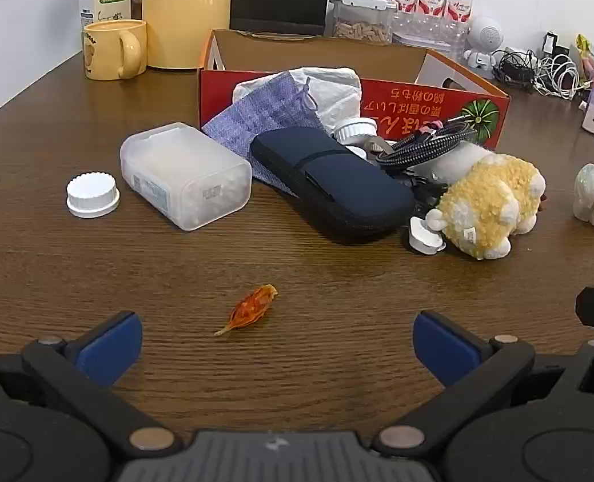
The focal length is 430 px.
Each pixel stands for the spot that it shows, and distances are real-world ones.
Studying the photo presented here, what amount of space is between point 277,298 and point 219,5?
51.1cm

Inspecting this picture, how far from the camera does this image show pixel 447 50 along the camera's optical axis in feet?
2.34

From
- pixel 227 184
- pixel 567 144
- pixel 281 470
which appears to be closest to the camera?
pixel 281 470

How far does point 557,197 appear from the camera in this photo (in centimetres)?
38.3

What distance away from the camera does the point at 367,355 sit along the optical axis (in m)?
0.21

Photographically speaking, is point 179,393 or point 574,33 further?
point 574,33

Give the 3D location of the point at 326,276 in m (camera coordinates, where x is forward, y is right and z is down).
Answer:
(0.260, 0.018, 0.022)

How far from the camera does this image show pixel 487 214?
0.26m

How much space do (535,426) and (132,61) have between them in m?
0.57

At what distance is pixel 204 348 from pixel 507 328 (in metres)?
0.18

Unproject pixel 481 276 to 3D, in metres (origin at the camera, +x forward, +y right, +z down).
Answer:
(0.273, 0.126, 0.026)

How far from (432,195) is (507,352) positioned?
0.814 ft

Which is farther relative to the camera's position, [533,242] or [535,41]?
[535,41]

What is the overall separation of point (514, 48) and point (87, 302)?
100.5cm

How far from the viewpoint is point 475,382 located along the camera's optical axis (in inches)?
3.13

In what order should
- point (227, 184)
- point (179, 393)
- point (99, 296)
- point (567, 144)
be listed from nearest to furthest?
point (179, 393), point (99, 296), point (227, 184), point (567, 144)

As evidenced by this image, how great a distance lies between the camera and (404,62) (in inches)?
23.11

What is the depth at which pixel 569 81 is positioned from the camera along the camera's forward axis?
78.6 cm

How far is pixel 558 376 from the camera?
0.272 ft

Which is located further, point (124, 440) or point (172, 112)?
point (172, 112)

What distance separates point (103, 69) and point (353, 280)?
48.3 cm

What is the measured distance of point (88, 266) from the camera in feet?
0.79

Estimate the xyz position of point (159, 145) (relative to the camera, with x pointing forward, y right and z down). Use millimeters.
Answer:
(287, -97, -67)
